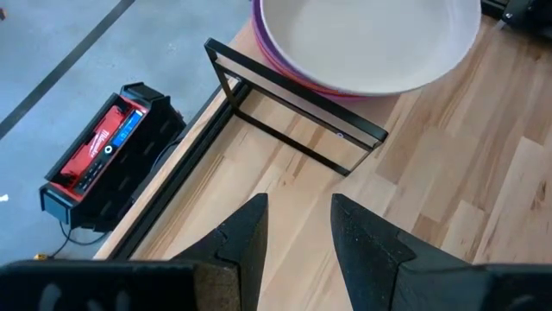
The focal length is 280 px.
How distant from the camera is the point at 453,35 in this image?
0.251 metres

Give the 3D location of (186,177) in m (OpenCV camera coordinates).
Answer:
(-0.138, 0.030, 0.423)

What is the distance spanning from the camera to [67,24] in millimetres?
1618

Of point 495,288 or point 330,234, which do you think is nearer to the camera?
point 495,288

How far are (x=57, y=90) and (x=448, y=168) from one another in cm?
182.5

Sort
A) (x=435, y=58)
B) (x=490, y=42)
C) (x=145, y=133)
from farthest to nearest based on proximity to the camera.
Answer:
(x=145, y=133)
(x=490, y=42)
(x=435, y=58)

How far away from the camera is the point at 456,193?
0.409 meters

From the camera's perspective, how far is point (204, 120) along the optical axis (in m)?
0.448

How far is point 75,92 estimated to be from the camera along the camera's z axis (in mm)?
1467

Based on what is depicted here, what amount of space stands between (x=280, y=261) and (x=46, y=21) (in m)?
2.079

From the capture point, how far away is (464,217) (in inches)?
15.68

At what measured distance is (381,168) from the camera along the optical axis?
16.68 inches

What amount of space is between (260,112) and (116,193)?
80.9cm

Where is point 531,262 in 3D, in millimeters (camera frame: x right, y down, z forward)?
(346, 142, 378)

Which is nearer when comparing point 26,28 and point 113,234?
point 113,234

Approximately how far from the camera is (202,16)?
1.599m

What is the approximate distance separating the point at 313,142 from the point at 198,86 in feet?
3.798
